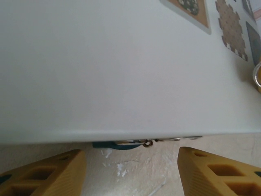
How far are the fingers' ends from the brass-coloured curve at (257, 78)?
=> 8.1 cm, roughly.
